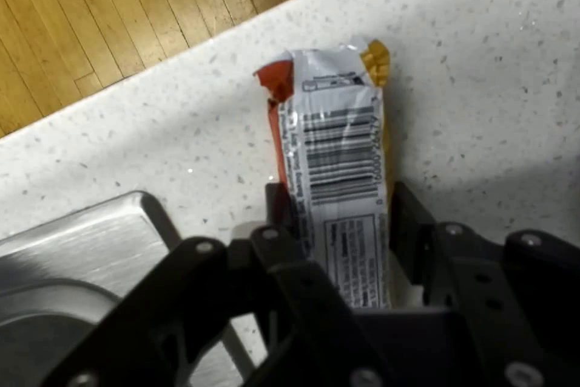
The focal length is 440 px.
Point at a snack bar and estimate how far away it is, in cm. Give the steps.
Location: (343, 150)
Edges: (279, 175), (389, 171)
Size in pixels = √((389 - 279)² + (175 - 171)²) = 110 px
Actual size ≈ 3.8 cm
Distance from the camera = focal length × actual size / size in pixels = 440 × 3.8 / 110 = 15.2 cm
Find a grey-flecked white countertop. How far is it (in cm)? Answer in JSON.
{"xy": [471, 22], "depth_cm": 15.8}
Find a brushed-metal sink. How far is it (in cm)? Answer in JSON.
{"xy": [125, 228], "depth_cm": 19.2}
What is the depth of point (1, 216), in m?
0.204
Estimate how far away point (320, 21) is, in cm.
16.3
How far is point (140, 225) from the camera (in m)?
0.190
